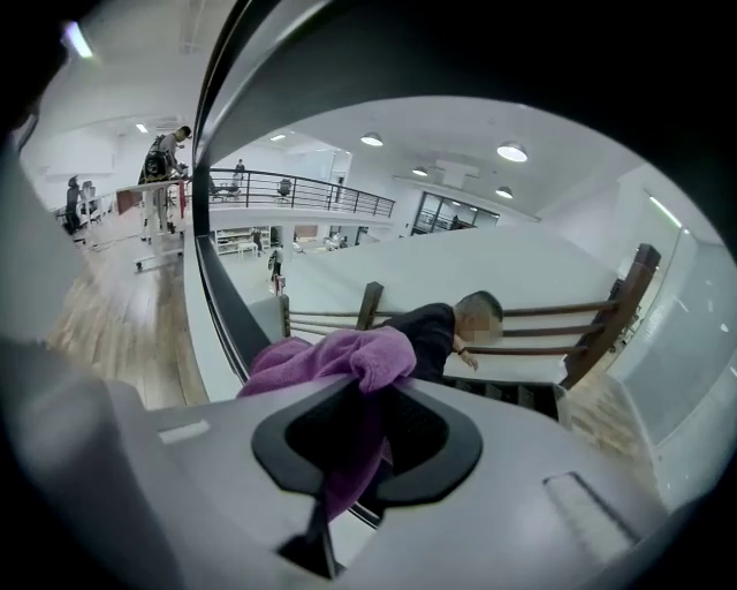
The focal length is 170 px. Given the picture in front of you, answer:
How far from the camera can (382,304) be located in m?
1.937

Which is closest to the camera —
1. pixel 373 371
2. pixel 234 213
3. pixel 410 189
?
pixel 373 371

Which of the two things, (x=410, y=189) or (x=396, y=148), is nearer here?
(x=396, y=148)

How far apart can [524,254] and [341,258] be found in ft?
6.359

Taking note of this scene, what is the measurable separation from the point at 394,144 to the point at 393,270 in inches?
258.32

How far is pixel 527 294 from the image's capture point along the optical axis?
1.045 m

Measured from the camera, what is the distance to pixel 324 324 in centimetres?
261.3

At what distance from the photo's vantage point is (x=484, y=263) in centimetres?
122.6

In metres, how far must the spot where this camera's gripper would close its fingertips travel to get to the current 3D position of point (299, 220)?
5.326

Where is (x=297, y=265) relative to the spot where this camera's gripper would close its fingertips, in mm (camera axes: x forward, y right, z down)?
(2872, -1333, -499)

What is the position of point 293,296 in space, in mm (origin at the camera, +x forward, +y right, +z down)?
(3327, -1593, 132)

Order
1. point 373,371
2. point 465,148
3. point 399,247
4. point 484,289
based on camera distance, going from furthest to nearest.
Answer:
1. point 465,148
2. point 399,247
3. point 484,289
4. point 373,371

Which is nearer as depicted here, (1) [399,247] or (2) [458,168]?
(1) [399,247]

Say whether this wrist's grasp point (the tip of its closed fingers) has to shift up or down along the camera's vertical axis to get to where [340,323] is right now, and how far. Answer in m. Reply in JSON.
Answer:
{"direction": "down", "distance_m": 0.424}

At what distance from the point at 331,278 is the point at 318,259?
38.5 cm

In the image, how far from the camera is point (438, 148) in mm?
4643

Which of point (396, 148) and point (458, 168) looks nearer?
point (458, 168)

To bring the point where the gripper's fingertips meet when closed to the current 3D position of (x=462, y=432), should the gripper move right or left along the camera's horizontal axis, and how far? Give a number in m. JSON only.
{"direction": "right", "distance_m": 0.045}

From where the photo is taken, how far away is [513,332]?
3.710 ft

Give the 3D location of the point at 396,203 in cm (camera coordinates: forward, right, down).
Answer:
(769.6, 118.8, -413.2)

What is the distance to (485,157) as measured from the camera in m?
3.928

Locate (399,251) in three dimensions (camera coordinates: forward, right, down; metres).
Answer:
(1.692, 0.272, -0.384)

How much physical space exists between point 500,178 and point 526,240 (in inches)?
227.34

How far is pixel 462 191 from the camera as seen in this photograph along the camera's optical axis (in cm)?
566.3

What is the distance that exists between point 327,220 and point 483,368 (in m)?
5.523

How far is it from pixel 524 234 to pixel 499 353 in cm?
96.2

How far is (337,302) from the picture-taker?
7.963 ft
